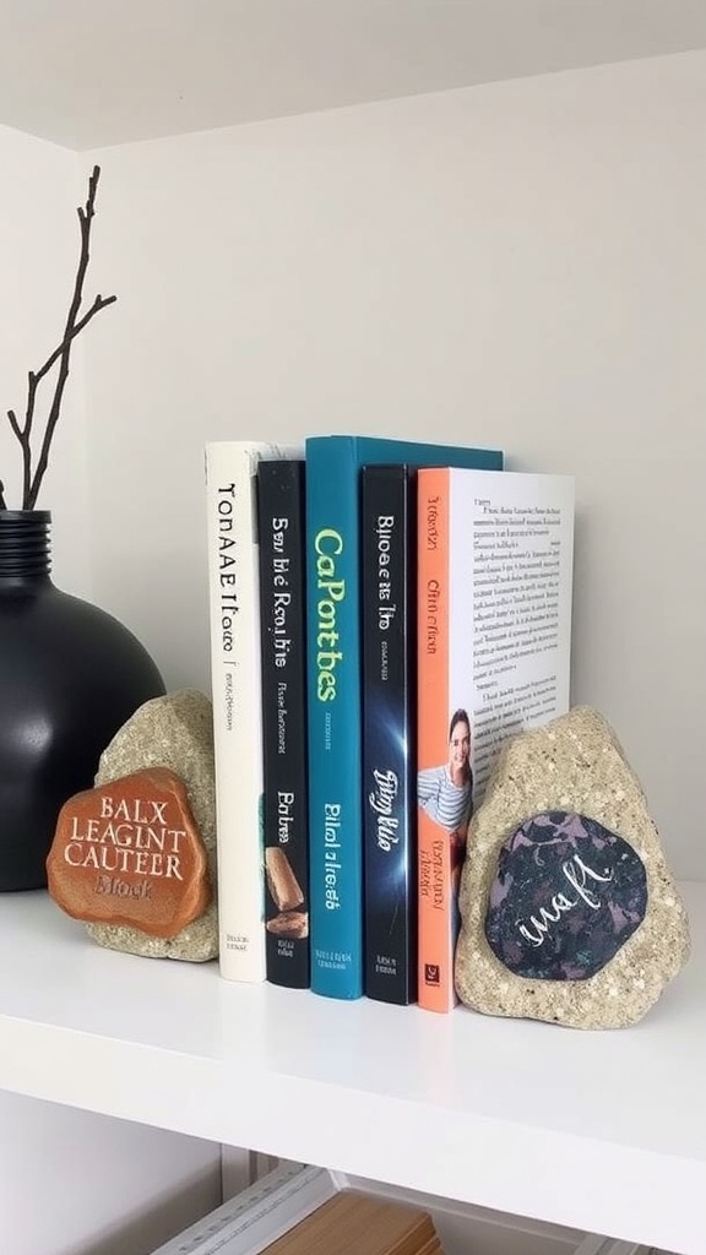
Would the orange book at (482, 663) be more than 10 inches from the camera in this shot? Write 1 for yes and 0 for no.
1
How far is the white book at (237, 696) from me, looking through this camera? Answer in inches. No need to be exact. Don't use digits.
thirty-two inches
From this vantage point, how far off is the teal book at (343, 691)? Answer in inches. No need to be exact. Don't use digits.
thirty-two inches
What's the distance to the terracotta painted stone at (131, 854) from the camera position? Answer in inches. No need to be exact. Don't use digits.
thirty-three inches
